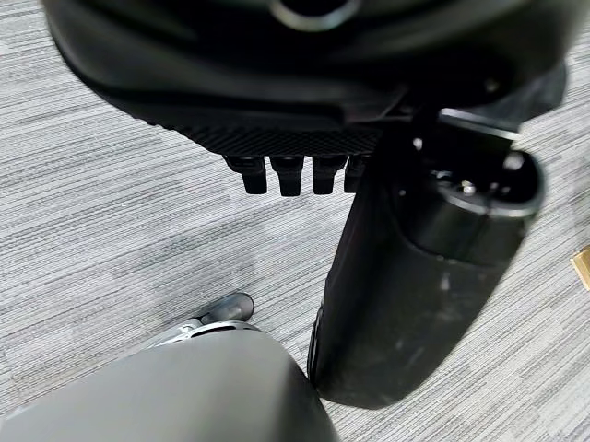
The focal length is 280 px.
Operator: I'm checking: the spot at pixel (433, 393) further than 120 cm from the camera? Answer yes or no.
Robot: no
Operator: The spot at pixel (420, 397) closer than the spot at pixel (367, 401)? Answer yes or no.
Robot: no
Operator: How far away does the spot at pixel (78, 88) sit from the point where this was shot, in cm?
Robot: Looking through the camera, the spot at pixel (78, 88) is about 61.1 cm away.
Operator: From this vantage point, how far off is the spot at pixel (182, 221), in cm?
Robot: The scene depth at the spot at pixel (182, 221) is 59.8 cm.
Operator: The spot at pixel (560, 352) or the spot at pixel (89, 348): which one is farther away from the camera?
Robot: Comparing the spot at pixel (560, 352) with the spot at pixel (89, 348), the object at greater depth is the spot at pixel (560, 352).
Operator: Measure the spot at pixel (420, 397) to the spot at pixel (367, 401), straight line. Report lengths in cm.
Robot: The vector from the spot at pixel (420, 397) to the spot at pixel (367, 401) has a length of 70.1 cm.
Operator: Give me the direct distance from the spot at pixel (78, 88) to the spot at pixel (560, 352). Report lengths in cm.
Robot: The spot at pixel (560, 352) lies at a distance from the spot at pixel (78, 88) of about 134.5 cm.
